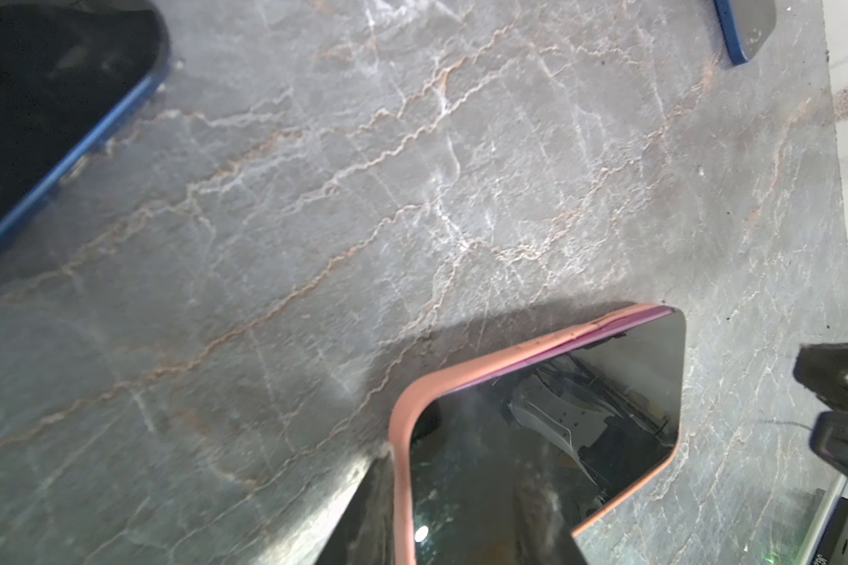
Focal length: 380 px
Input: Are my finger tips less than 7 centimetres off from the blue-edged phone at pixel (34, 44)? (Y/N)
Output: N
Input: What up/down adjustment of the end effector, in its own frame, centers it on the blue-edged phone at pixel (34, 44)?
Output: up: 8.9 centimetres
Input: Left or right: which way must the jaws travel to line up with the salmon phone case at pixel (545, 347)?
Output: right
